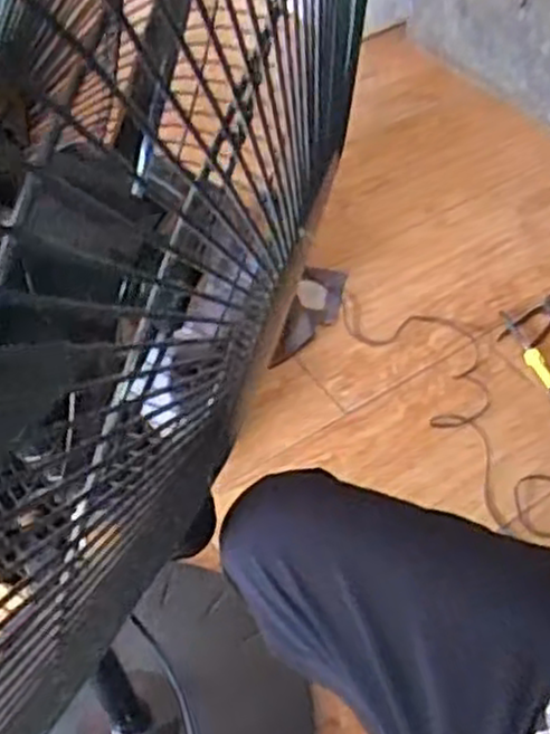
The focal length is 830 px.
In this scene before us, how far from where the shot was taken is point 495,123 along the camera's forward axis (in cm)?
156.0

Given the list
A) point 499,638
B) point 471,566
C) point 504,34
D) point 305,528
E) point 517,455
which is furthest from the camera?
point 504,34

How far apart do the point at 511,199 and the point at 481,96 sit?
0.860 feet

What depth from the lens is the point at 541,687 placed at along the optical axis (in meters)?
0.53

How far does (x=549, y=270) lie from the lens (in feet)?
4.40

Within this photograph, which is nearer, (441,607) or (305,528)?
(441,607)

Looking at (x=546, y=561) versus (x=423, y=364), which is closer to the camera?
(x=546, y=561)

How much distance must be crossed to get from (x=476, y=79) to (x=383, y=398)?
0.71 meters

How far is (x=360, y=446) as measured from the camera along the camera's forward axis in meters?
1.25

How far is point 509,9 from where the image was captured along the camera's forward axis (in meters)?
1.45

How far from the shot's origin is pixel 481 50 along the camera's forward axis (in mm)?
1549

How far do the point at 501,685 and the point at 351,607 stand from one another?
13.0 cm

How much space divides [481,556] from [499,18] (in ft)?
3.84

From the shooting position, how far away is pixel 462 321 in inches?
52.70

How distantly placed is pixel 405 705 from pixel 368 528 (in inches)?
6.19

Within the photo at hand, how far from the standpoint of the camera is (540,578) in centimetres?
59.9

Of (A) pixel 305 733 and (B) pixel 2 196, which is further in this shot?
(A) pixel 305 733

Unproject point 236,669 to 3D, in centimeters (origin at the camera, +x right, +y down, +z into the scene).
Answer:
(-4.5, 36.0, 99.8)

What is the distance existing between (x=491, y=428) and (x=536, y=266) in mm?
319

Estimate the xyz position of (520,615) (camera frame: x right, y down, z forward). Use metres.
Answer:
(0.174, 0.175, 0.579)

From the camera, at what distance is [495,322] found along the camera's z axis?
131.9 centimetres

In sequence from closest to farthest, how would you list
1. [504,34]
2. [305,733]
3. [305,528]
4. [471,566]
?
1. [471,566]
2. [305,528]
3. [305,733]
4. [504,34]

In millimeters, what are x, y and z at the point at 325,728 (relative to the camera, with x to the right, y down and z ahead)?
(61, 429, 987)
